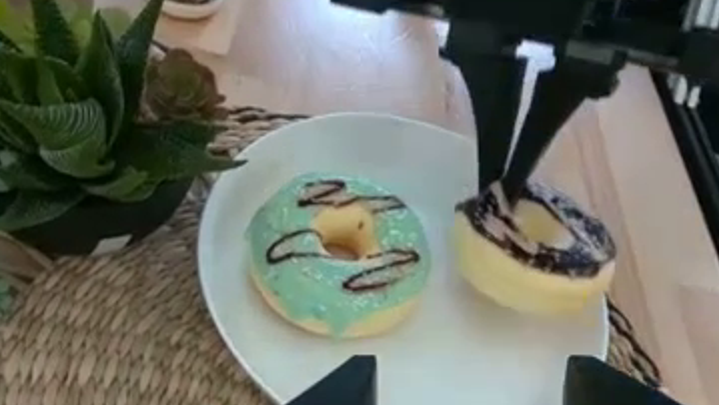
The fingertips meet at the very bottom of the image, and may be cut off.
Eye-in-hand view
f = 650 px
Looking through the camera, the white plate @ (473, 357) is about 309 mm away.
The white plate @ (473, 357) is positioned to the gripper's right.
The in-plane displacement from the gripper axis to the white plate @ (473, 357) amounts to 26 mm right and 88 mm down.
